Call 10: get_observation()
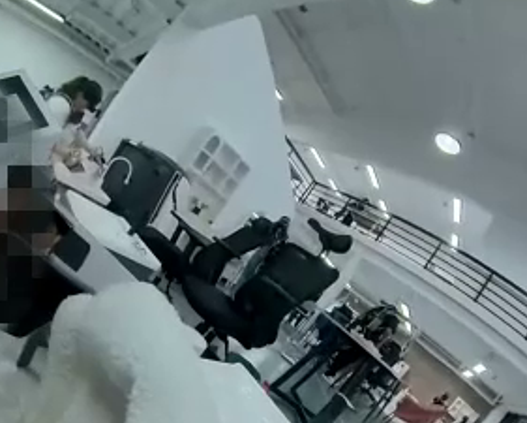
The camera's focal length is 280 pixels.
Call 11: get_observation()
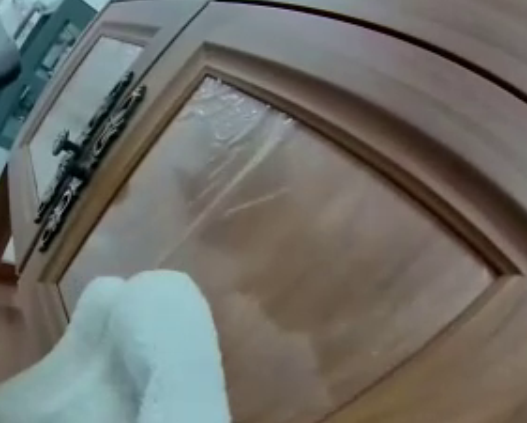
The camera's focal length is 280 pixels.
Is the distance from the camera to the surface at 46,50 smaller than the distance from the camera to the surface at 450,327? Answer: nope
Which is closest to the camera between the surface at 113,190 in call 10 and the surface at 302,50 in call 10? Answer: surface at 113,190 in call 10
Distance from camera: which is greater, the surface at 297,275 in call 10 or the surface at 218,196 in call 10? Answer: surface at 218,196 in call 10
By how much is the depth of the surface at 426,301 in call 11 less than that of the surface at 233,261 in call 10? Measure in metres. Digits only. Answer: 1.97
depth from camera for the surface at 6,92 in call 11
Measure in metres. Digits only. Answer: 0.77
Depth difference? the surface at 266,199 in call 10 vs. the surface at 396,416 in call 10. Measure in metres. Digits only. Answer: 1.87
